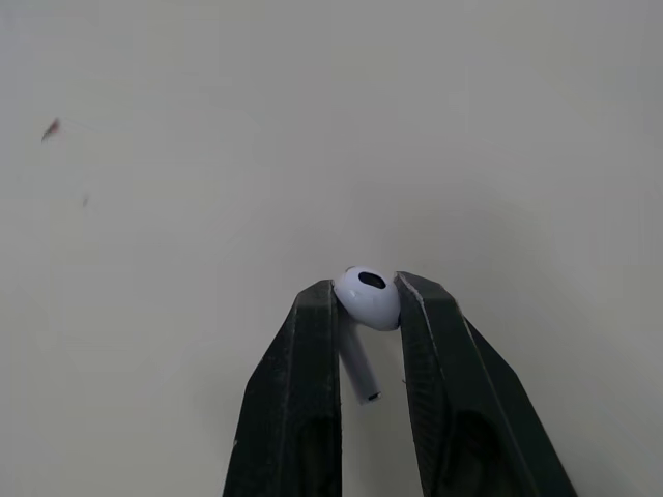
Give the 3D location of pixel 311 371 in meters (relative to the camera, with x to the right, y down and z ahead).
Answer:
(-0.003, 0.020, 0.065)

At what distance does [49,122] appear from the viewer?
16.1cm

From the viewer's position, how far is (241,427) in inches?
2.36

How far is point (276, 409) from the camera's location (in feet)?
0.201

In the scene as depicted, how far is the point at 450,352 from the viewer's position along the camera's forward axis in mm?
66

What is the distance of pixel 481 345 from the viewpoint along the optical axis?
68 mm

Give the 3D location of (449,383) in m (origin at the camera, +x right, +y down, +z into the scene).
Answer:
(0.018, 0.021, 0.061)

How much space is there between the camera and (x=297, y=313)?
7.6 cm

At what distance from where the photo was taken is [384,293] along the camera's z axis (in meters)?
0.090

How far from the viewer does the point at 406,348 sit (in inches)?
3.22

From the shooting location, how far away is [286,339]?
0.236ft

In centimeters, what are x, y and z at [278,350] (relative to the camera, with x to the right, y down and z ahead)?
(-1.0, 1.8, 7.0)
